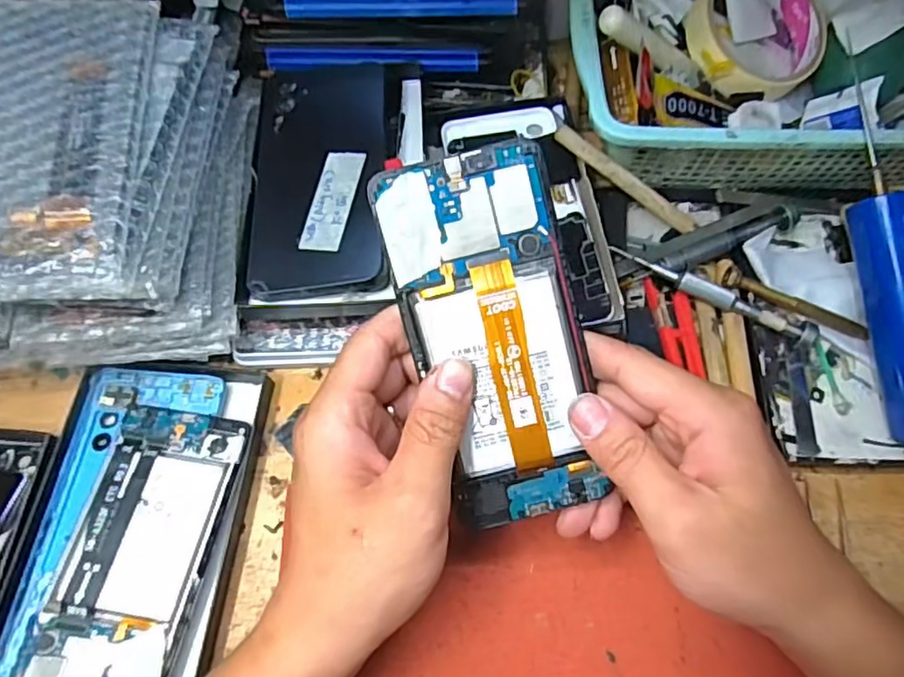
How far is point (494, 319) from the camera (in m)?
0.264
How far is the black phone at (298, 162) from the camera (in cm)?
36.8
